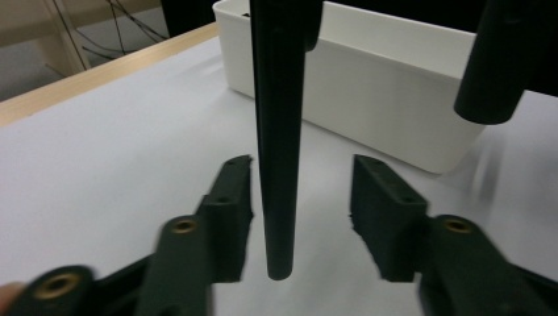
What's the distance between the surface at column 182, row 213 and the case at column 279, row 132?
My estimate is 6.4 in.
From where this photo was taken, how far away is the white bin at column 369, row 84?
Depth: 9.3 in.
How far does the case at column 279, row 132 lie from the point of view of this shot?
Looks like 3.4 in.
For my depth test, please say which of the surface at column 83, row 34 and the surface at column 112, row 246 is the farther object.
The surface at column 83, row 34 is more distant.
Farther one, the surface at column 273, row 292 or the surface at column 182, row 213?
The more distant is the surface at column 182, row 213.
